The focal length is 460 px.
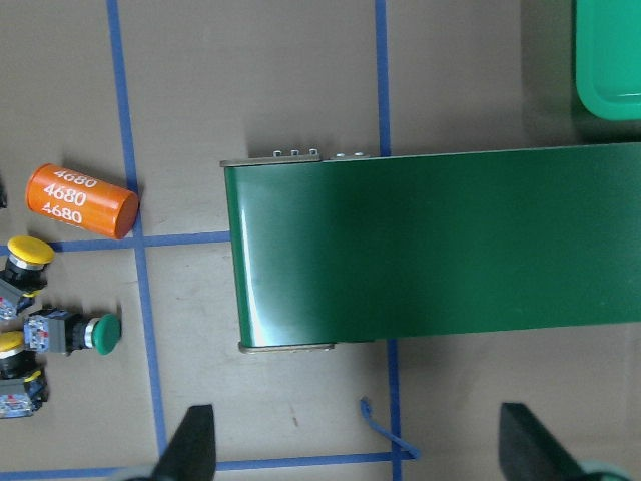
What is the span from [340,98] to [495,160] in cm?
15.1

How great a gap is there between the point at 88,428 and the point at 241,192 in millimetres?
309

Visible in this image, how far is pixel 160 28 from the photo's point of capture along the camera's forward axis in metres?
0.416

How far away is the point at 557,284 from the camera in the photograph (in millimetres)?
380

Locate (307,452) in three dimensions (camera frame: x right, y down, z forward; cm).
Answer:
(-1.7, 21.9, 47.8)

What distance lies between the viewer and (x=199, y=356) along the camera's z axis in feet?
1.514

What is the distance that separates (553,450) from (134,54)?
439mm

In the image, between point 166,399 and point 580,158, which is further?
point 166,399

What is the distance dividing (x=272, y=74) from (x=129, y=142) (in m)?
0.147

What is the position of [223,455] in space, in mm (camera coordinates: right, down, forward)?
(-104, 222, 478)

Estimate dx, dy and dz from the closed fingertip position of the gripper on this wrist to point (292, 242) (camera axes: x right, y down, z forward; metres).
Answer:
(-0.038, -0.057, 0.212)

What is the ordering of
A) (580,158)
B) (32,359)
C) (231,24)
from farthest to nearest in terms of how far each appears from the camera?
1. (32,359)
2. (231,24)
3. (580,158)

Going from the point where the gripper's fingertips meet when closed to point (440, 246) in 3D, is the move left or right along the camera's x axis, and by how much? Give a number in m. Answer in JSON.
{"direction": "right", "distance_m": 0.081}

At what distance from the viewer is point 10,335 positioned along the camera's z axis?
44.0cm

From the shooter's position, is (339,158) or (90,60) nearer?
(339,158)

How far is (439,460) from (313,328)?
0.224 meters

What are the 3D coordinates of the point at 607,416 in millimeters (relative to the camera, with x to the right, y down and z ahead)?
(291, 182, 476)

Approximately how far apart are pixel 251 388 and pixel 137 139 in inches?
10.44

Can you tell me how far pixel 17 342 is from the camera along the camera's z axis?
0.435m

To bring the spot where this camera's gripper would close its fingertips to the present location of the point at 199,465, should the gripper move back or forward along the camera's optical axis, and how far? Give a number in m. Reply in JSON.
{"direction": "back", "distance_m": 0.033}

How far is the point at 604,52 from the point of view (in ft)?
1.376

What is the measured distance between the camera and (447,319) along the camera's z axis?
1.257 feet

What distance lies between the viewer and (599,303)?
38.3 cm

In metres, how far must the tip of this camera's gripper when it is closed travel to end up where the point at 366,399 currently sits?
0.327

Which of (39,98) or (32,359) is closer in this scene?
(39,98)

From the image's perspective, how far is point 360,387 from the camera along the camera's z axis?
18.43 inches

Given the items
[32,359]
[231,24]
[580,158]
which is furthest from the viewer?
[32,359]
